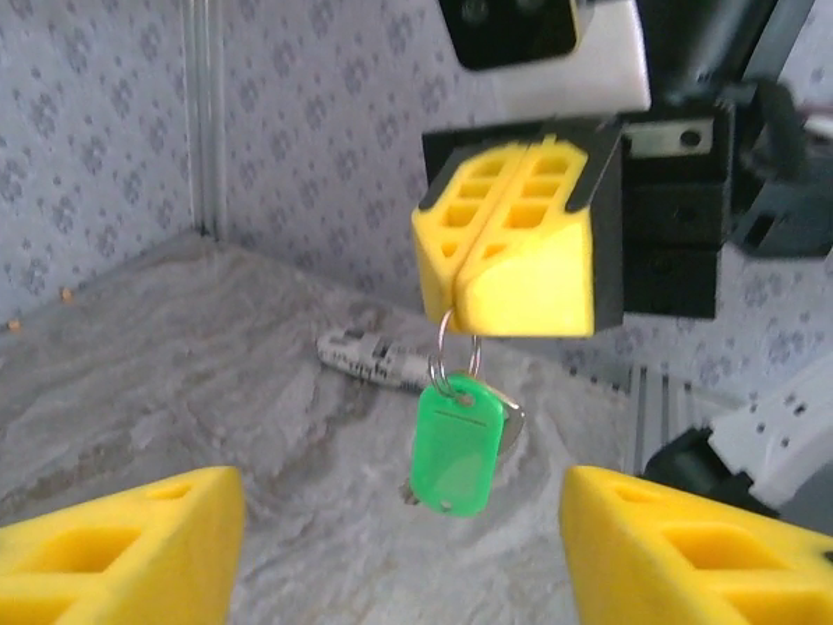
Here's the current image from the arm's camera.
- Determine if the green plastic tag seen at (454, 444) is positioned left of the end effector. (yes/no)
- No.
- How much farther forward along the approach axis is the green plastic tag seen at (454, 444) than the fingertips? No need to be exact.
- 0.04 m ahead.
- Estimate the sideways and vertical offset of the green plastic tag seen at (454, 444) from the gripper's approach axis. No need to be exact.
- Move 0.01 m right and 0.02 m down.
